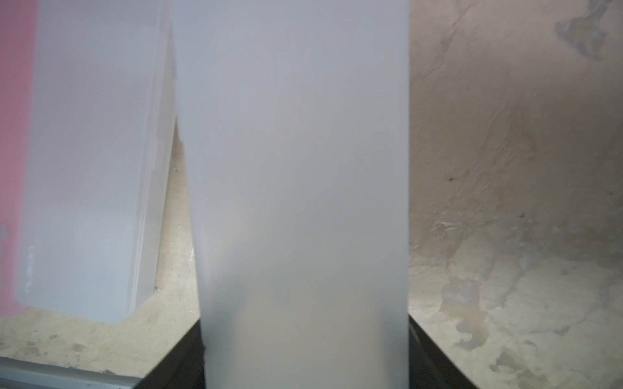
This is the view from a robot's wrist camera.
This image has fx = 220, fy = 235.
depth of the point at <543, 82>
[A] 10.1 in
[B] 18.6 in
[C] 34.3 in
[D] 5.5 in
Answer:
D
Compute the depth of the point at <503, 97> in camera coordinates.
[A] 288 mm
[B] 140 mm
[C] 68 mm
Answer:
B
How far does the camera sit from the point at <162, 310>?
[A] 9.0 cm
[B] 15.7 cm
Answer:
B
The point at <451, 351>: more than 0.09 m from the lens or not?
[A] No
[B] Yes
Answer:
B
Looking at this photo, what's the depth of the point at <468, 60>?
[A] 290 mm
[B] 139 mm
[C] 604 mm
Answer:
B
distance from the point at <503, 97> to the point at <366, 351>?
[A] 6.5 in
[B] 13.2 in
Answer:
A
